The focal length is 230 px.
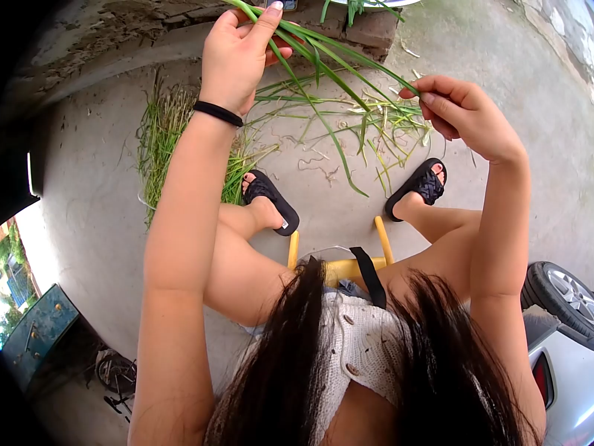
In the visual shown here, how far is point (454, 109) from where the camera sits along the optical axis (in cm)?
15.6

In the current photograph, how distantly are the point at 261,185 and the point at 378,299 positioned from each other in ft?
1.573

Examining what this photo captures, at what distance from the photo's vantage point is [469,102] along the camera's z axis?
0.468 ft

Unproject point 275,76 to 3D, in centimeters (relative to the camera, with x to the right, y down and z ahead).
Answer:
(-8.1, -46.1, 61.1)

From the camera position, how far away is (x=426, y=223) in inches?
17.35

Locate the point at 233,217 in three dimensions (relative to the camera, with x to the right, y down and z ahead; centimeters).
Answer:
(-11.4, -1.0, 40.0)

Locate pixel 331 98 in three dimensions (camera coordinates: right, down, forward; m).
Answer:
(0.096, -0.375, 0.608)

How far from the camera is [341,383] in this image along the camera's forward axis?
0.177 m

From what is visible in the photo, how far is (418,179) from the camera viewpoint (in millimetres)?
600

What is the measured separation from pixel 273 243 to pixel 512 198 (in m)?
0.745

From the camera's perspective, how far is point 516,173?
14.0 centimetres

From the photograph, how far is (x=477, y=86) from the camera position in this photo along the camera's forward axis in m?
0.134

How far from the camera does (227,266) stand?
0.318 m

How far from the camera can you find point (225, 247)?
326mm

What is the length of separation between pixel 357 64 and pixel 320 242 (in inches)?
23.90
